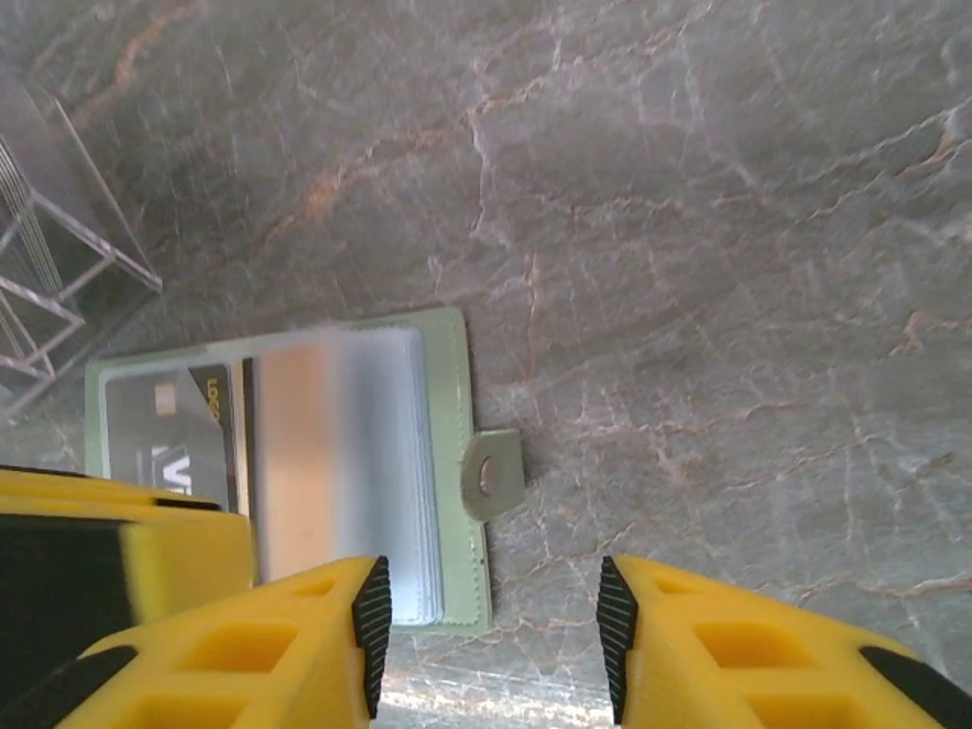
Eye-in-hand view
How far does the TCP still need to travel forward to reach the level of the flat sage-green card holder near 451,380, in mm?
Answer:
About 106 millimetres along the axis.
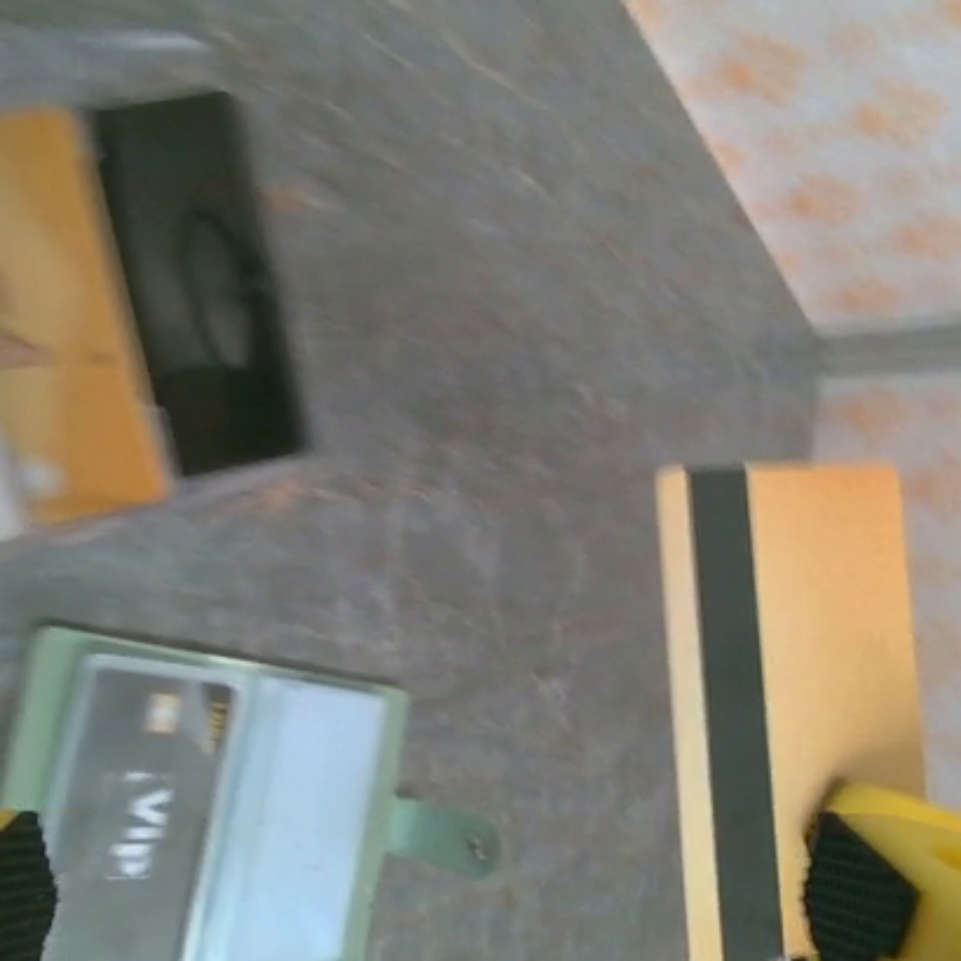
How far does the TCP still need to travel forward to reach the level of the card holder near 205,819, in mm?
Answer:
About 149 millimetres along the axis.
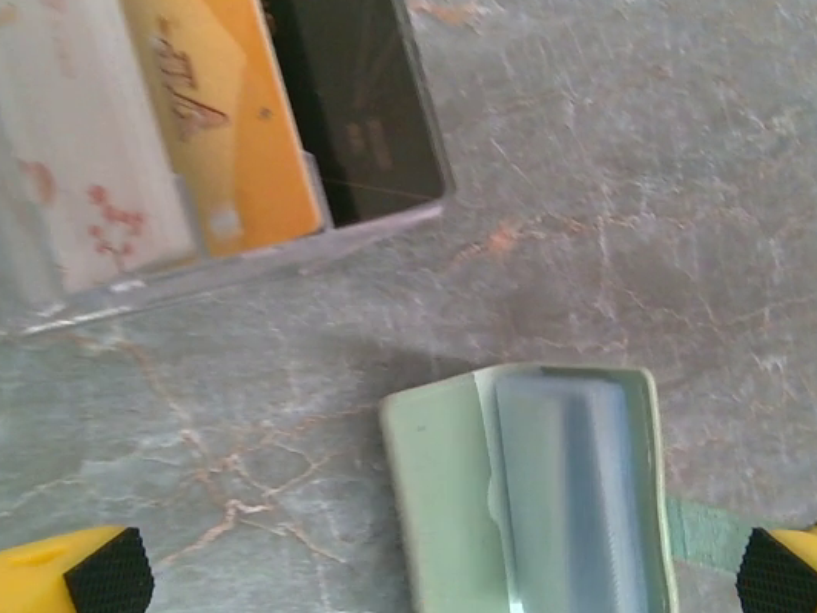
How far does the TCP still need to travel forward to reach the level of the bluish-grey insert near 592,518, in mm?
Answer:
About 83 millimetres along the axis.
